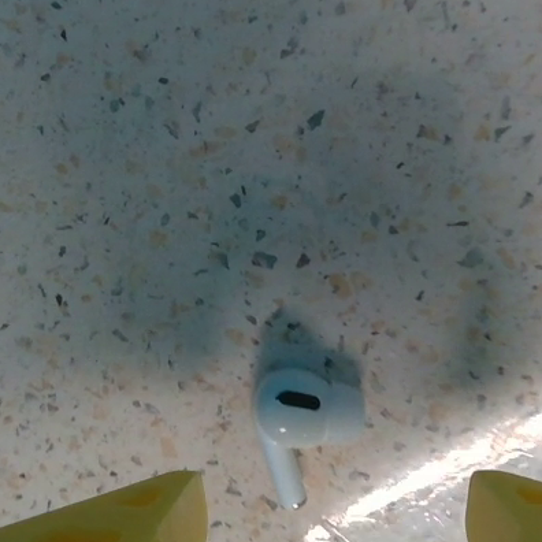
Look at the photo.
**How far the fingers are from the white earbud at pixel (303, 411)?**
around 1.7 cm

